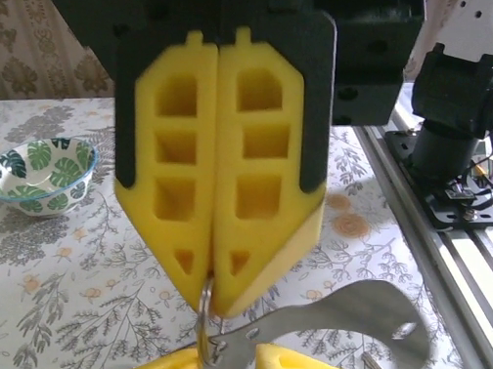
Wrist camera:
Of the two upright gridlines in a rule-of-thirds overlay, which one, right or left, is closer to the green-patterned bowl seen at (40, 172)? left
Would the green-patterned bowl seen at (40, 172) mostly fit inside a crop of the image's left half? yes
